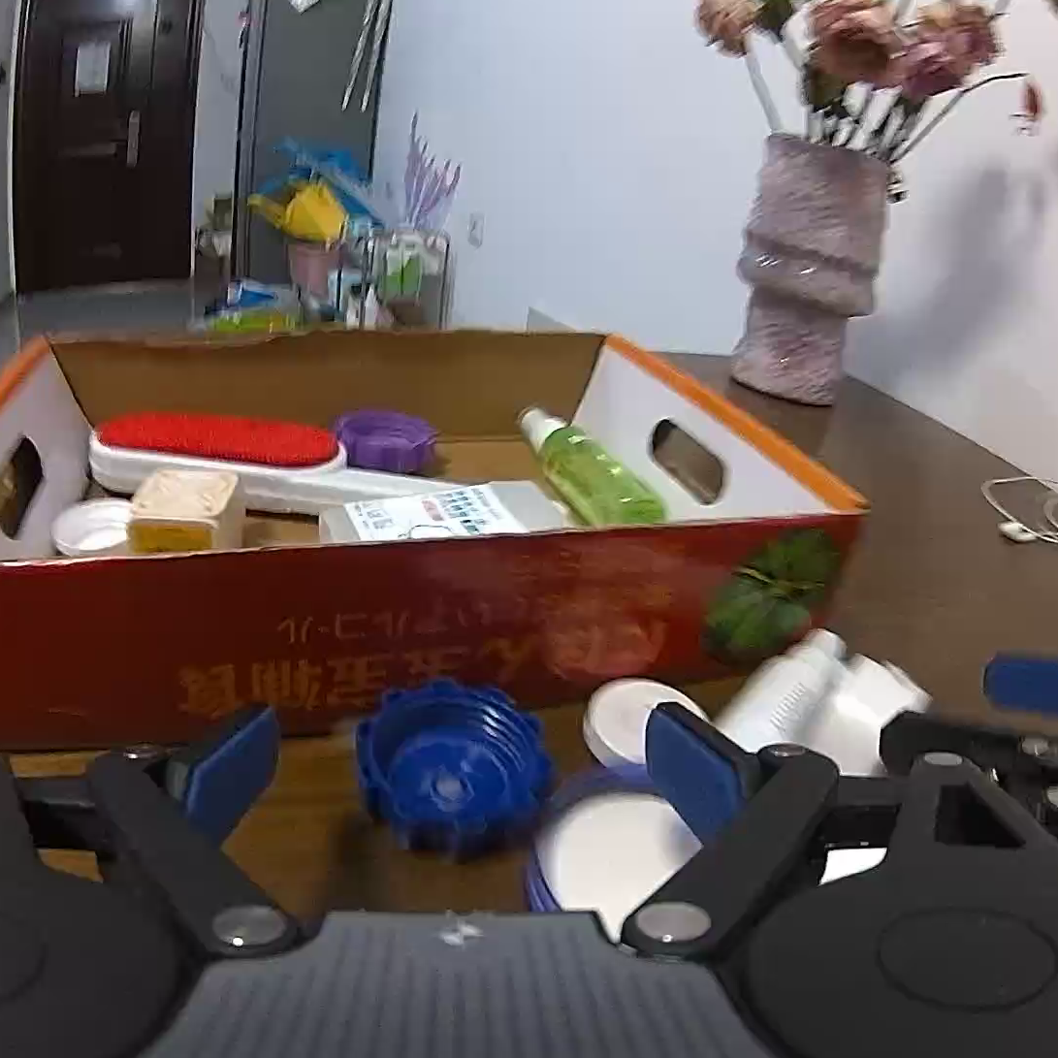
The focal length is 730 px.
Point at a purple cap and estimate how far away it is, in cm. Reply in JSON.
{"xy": [378, 441], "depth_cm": 36.2}
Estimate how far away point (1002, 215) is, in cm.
53.3
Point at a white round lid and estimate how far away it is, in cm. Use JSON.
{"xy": [621, 708], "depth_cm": 22.7}
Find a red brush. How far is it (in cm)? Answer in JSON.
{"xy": [249, 441], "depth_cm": 32.6}
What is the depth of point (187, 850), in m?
0.069
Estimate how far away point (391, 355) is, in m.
0.390
